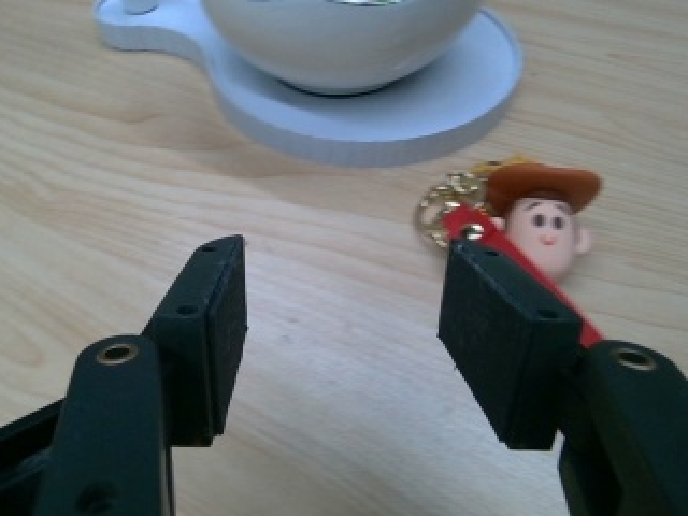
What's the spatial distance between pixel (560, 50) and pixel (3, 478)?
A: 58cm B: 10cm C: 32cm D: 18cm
C

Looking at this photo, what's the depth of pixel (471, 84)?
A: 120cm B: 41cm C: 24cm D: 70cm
C

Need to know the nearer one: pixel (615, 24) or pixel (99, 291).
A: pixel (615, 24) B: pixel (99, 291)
B

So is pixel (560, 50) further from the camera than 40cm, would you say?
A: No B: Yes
A

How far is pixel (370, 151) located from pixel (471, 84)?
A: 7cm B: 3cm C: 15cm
A

